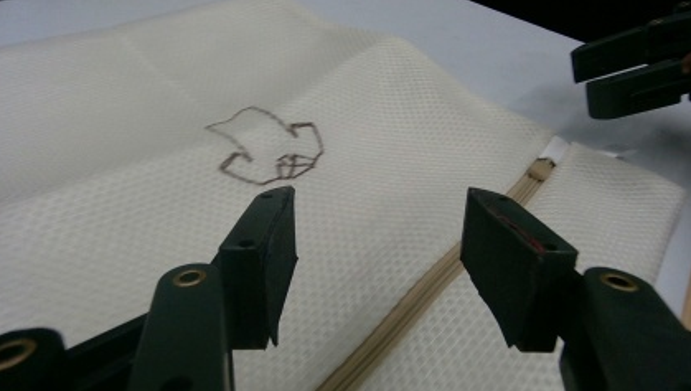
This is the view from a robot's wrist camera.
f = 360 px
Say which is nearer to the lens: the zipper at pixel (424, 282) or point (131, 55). The closer one is the zipper at pixel (424, 282).
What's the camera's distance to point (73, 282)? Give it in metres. Close to 0.145m.
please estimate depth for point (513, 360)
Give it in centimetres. I'd estimate 14.3cm.
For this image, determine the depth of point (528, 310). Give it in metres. It's about 0.072m away.
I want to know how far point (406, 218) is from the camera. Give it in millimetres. Looks like 187mm.
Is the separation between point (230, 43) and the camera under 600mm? yes
